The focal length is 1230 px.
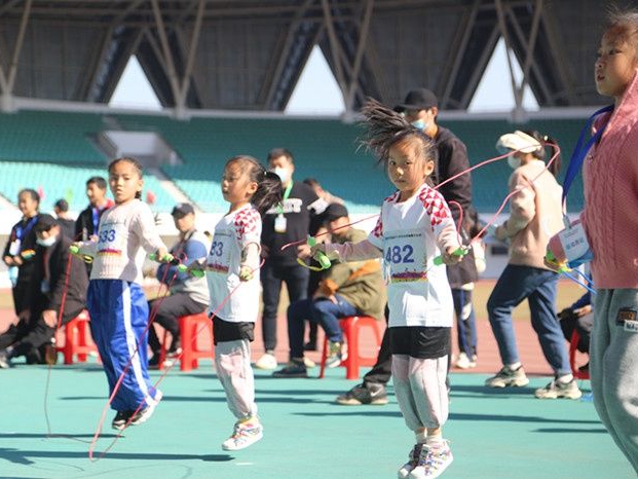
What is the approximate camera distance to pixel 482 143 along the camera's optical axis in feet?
142

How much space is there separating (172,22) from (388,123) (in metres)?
40.1

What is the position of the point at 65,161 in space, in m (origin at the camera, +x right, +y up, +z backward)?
(-8.46, 2.59, -41.19)

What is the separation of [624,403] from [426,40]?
4256cm

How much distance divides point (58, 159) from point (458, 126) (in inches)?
559

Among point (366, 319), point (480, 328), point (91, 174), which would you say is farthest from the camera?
point (91, 174)

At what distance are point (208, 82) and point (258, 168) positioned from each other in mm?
40654

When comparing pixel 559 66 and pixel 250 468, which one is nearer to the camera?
pixel 250 468

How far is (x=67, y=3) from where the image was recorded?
4282cm

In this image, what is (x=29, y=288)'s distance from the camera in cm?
1222

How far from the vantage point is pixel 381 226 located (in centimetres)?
563

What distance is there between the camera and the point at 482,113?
43549 mm

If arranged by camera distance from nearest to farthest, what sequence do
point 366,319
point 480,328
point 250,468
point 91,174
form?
point 250,468
point 366,319
point 480,328
point 91,174

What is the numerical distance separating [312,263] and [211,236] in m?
3.69

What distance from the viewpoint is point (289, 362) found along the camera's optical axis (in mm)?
11018

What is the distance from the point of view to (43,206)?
125ft

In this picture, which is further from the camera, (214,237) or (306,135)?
(306,135)

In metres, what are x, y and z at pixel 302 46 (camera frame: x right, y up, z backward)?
(-0.62, 7.25, -46.44)

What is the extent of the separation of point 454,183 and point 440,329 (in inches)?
94.8

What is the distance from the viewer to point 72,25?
44666 millimetres

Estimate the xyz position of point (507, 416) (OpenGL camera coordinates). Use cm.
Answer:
(122, -115, -801)

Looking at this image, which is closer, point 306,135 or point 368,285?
point 368,285

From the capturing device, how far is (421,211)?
545 cm
